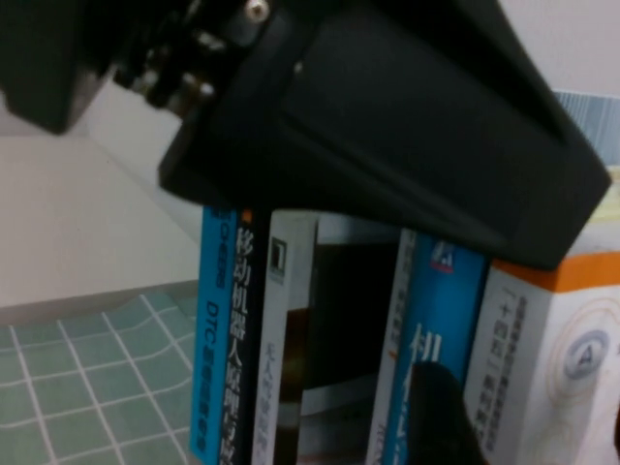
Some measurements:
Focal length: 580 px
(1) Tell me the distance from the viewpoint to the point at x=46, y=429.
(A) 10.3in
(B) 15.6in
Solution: B
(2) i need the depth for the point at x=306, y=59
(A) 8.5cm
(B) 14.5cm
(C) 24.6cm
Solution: A
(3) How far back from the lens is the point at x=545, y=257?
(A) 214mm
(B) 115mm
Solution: B
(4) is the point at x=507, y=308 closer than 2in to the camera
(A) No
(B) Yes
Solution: A
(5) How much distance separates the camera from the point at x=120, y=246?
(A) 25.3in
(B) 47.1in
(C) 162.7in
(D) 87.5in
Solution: A
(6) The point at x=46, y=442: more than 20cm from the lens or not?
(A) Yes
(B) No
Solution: A
